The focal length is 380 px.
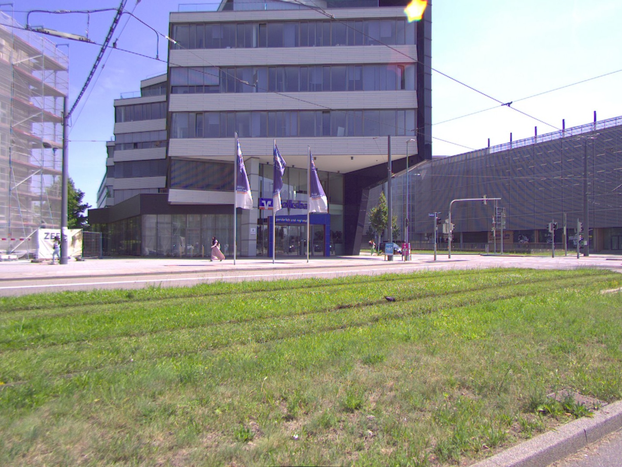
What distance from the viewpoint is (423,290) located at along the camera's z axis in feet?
34.1

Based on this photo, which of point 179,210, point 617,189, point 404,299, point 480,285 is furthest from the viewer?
point 617,189

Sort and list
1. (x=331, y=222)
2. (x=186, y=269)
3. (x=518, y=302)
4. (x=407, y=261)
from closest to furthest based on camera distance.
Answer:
(x=518, y=302)
(x=186, y=269)
(x=407, y=261)
(x=331, y=222)

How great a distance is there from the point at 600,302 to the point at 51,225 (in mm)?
32288

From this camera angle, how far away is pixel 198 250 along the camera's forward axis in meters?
33.0

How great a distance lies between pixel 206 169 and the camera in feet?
110

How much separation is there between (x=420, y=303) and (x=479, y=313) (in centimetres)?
188

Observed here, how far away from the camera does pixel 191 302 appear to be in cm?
773

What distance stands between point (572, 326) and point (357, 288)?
17.4 ft

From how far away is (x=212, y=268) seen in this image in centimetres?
1722

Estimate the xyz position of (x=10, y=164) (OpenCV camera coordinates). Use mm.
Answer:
(-21359, -4737, 26984)

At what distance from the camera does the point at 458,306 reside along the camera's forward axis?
7.38m

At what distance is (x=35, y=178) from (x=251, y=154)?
15837 millimetres

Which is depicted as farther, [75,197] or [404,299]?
[75,197]

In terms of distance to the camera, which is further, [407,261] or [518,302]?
[407,261]

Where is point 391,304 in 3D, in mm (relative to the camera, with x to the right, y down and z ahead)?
(1713, 1455, 8162)

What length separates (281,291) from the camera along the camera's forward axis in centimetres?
1029

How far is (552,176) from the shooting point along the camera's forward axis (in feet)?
255

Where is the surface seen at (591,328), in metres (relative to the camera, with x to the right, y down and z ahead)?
(4.35, 1.42, 5.99)

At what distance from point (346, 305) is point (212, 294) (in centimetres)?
391

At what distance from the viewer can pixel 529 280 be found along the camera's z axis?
13158 millimetres

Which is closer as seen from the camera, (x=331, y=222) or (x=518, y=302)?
(x=518, y=302)

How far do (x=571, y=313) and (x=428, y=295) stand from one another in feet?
10.1
